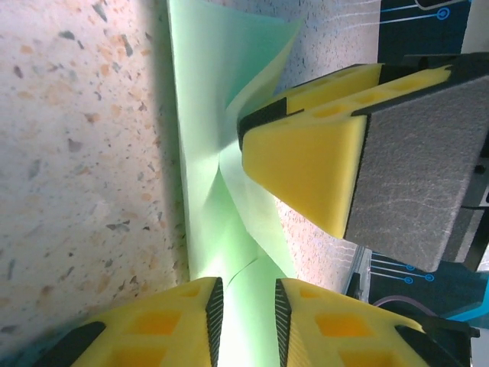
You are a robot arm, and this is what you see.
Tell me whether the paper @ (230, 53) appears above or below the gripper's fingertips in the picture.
above

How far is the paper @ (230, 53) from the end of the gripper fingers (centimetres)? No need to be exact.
roughly 8 cm

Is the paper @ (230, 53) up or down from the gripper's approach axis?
up

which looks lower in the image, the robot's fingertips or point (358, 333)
point (358, 333)

